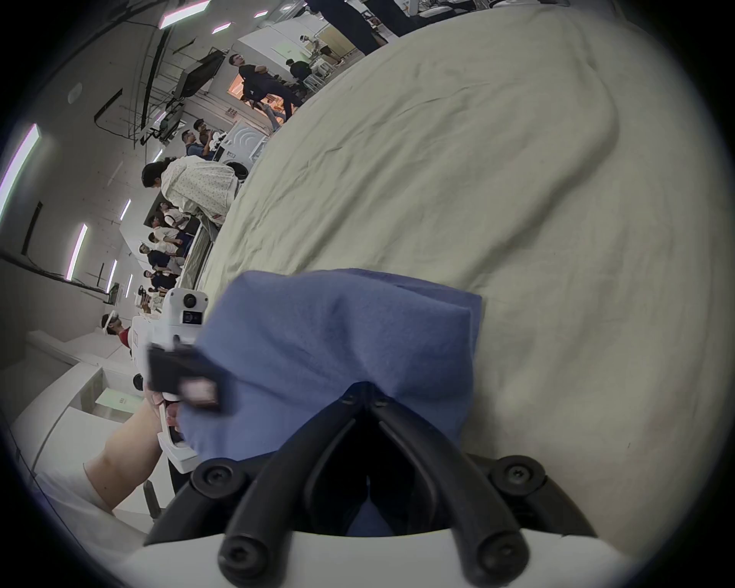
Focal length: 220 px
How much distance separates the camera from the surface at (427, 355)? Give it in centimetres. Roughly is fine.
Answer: about 9 cm
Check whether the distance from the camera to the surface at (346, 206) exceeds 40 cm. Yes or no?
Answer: no
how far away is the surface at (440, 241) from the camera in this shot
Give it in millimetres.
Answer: about 113 mm
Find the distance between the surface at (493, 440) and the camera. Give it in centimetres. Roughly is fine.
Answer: about 7 cm
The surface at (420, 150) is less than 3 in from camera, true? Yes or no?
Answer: no
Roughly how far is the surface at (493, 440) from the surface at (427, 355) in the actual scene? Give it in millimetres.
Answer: about 51 mm
